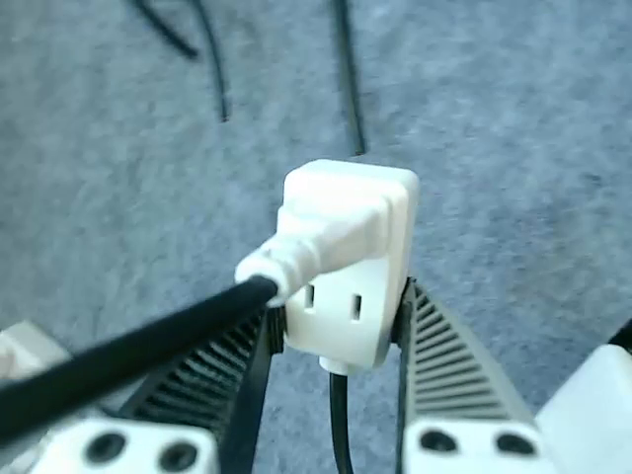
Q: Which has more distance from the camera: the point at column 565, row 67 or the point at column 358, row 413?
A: The point at column 358, row 413
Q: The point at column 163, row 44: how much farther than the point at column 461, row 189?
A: 29 mm
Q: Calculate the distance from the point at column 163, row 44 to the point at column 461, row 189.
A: 139 mm
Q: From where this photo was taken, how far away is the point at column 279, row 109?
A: 182 mm
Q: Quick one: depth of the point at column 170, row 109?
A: 201 mm
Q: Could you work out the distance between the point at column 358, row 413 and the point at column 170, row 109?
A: 163 mm
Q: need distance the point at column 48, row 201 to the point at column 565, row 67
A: 250 mm
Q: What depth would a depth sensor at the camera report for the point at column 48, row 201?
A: 245 mm
